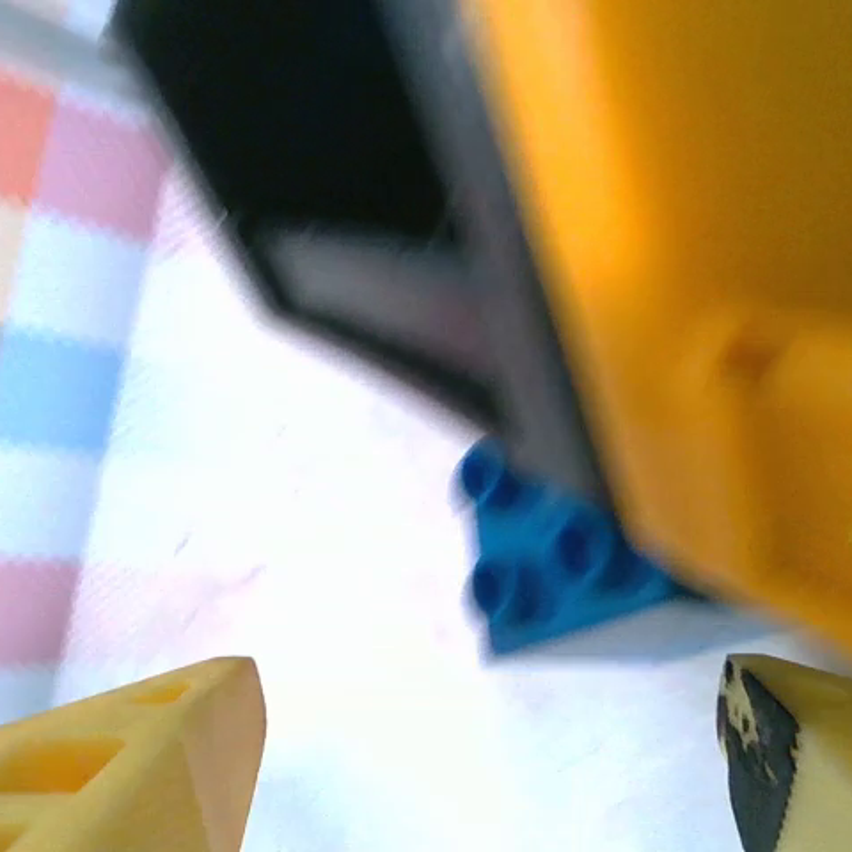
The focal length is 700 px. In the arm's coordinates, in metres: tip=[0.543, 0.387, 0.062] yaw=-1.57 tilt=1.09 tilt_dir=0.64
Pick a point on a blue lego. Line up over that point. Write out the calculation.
Blue lego: at (554, 572)
Where the gripper would land: (669, 685)
Gap right in the picture ≈ 0.014 m (as if seen from straight overhead; perspective puts the point's pixel left of the landing spot)
Gap up in the picture ≈ 0.014 m
Picture right, in the arm's axes = (cos(yaw), sin(yaw)) = (cos(-1.57), sin(-1.57)) = (0.001, -1.000)
Picture up, in the arm's axes = (-sin(yaw), cos(yaw)) = (1.000, 0.001)
Move = gap right · picture right + gap up · picture up = 0.014 · (0.001, -1.000) + 0.014 · (1.000, 0.001) = (0.014, -0.014) m
New position = tip + move = (0.543, 0.387) + (0.014, -0.014) = (0.557, 0.373) m
Length of the move = √(0.014² + (-0.014)²) = 0.01980 m
Lined up to begin with (within 0.02 m)? 0.01980 < 0.02, so yes
